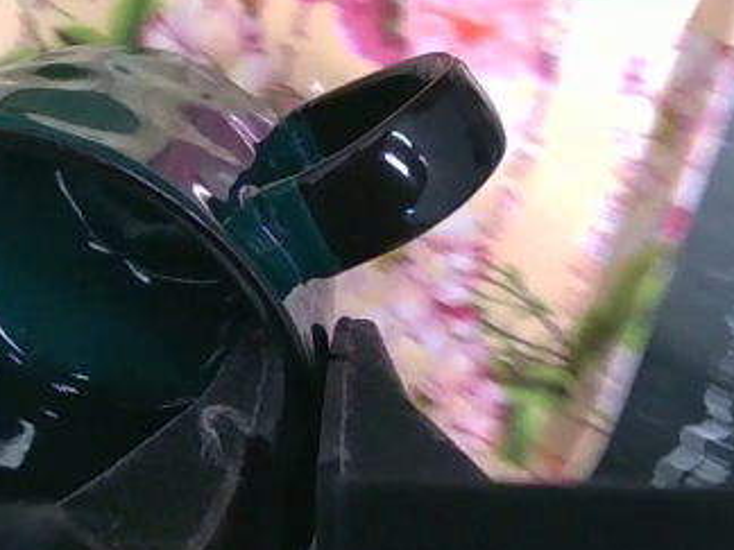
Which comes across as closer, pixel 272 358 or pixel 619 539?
pixel 619 539

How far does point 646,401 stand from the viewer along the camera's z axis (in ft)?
0.773

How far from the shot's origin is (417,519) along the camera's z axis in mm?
34

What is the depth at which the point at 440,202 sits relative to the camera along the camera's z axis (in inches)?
5.31

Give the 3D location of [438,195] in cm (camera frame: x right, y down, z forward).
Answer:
(1.0, -1.1, 13.5)

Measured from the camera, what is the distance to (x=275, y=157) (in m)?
0.147

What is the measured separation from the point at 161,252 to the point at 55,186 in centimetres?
2.1

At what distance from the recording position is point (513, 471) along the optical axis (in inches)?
9.28

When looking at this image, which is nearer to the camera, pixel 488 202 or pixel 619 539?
pixel 619 539

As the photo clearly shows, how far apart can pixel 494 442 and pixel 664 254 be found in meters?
0.061

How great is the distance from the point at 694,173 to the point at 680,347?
0.046 m

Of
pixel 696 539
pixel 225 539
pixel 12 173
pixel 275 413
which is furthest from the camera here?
pixel 12 173

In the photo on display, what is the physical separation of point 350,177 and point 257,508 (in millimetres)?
55

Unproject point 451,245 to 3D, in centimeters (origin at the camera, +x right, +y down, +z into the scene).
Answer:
(2.0, -0.7, 22.7)

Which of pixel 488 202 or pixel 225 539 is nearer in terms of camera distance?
pixel 225 539

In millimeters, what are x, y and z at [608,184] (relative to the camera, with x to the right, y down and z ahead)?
(54, -21, 221)

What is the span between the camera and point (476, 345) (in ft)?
0.761

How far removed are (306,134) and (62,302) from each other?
0.054 meters

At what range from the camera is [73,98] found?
0.128 metres

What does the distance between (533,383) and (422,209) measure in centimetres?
11.0

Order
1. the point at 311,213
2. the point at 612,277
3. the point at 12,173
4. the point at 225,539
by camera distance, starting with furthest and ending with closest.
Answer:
the point at 612,277
the point at 12,173
the point at 311,213
the point at 225,539

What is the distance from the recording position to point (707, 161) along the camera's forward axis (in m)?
0.222

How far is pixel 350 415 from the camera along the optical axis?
0.103m
